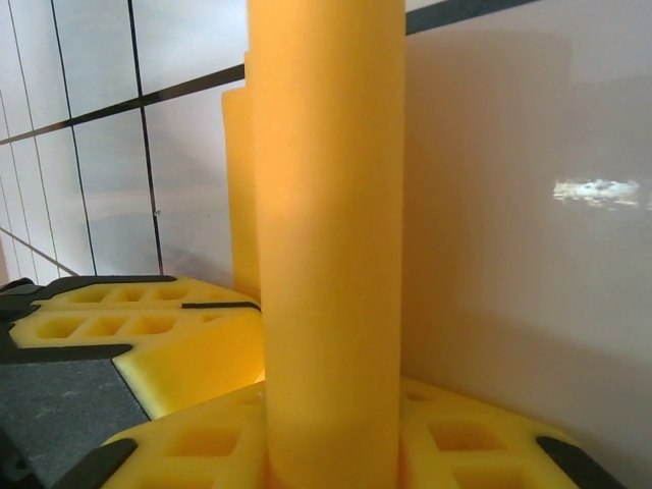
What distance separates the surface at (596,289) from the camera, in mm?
It's roughly 61 mm from the lens.
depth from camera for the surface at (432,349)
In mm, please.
Its depth is about 84 mm.
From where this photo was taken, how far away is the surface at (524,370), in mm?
Roughly 71 mm.
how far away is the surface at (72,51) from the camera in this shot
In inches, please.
Approximately 8.1 in.
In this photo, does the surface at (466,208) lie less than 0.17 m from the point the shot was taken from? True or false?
true
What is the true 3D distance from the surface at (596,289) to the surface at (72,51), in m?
Roughly 0.249 m.
